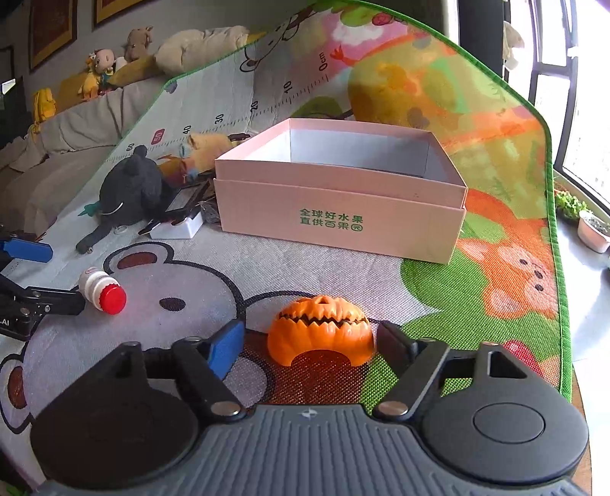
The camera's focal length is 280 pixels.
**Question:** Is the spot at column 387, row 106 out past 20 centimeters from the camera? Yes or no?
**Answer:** yes

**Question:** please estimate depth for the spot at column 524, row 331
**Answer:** 15 centimeters.

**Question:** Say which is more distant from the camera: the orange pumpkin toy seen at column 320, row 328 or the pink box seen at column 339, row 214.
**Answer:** The pink box, I'd say.

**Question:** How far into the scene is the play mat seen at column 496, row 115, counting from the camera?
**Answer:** 33 centimeters.

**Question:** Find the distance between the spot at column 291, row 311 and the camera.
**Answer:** Around 14 centimeters.

